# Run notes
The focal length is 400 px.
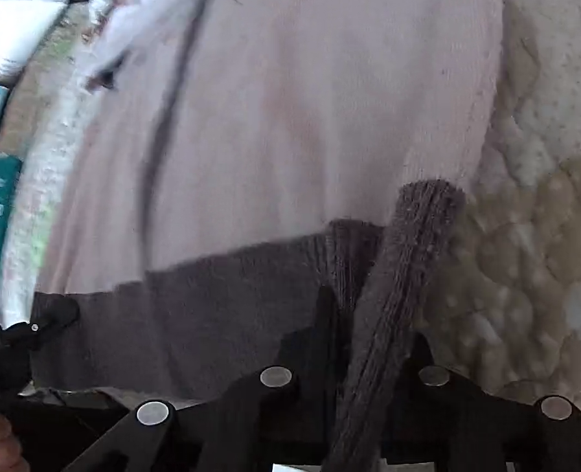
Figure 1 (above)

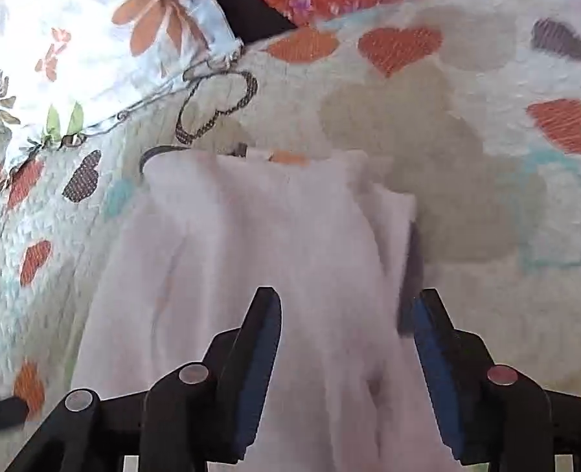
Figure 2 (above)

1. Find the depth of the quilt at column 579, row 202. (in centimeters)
20.5
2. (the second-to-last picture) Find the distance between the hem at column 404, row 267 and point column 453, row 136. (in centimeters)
4.3
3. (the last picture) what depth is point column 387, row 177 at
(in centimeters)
27.3
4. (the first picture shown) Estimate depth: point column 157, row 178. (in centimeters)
23.2
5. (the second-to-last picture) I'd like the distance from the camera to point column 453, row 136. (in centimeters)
10.6
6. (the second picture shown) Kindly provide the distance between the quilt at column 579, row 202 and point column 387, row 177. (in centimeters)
13.6
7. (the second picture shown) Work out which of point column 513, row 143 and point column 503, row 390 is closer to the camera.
point column 503, row 390
